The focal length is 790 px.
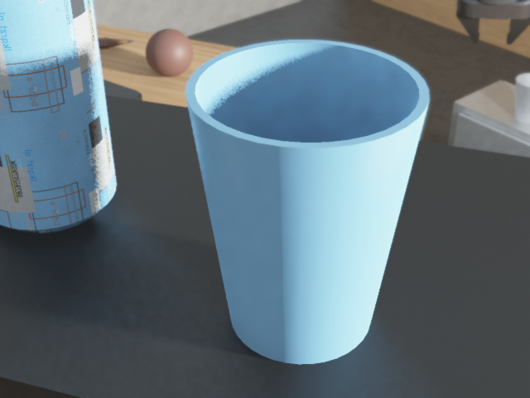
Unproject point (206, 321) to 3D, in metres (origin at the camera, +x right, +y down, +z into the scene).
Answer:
(-0.022, 0.046, 0.295)

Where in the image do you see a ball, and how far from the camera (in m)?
(169,52), 0.641 m

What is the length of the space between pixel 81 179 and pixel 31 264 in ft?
0.13

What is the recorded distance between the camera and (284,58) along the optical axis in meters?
0.28

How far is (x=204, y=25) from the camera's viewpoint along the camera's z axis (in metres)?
4.07

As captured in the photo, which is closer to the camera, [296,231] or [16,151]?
[296,231]

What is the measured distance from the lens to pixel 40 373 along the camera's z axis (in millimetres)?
274

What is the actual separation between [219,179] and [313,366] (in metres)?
0.08

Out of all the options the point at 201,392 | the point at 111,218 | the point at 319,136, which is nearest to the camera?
the point at 201,392

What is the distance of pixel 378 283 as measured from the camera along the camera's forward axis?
27.2cm

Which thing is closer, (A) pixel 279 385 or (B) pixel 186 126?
(A) pixel 279 385

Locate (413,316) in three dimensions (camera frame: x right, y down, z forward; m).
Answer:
(0.056, 0.044, 0.297)

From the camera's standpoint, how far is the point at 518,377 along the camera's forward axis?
0.27m

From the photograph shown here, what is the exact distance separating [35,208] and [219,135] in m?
0.13

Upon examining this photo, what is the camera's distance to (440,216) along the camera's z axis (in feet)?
1.15

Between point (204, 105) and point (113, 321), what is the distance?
3.66 inches

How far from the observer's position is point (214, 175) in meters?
0.24

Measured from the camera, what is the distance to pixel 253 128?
284mm
